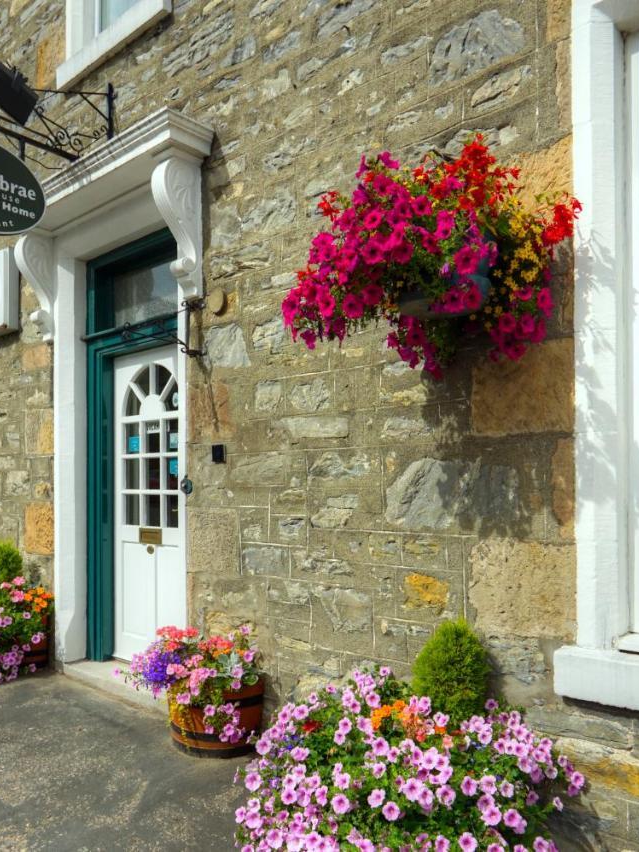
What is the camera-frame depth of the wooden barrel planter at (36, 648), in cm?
501.6
